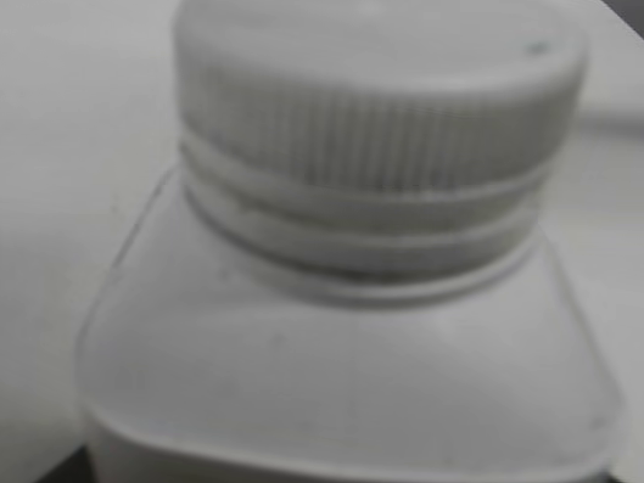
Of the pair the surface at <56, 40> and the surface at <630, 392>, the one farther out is the surface at <56, 40>.
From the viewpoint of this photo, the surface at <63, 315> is 19 centimetres away.
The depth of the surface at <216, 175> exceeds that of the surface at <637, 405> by 9 centimetres.
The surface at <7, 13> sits 39 centimetres from the camera.
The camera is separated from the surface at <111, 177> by 26 centimetres.
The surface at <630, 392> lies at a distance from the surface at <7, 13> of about 42 centimetres.
